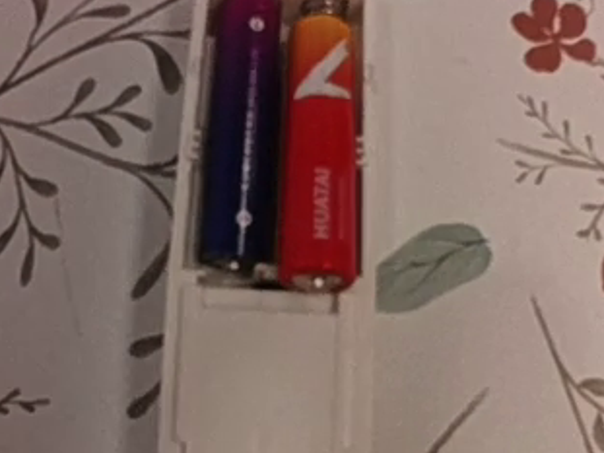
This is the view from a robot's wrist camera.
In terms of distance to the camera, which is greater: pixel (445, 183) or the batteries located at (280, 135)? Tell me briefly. Pixel (445, 183) sits farther back.
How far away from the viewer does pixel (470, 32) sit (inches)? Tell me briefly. About 4.9 inches.
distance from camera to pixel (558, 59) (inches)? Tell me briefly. Depth: 4.8 inches.
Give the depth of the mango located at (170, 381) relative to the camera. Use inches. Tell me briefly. I can't spot any mango.
